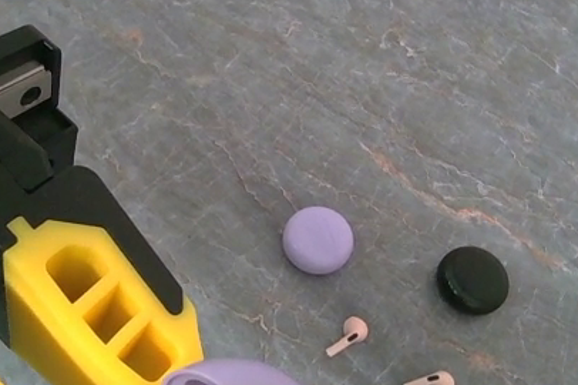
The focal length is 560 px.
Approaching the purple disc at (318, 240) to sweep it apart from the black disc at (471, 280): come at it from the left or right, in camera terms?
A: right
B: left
A
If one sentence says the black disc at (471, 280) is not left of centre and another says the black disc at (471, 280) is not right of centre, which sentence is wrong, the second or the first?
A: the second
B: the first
A
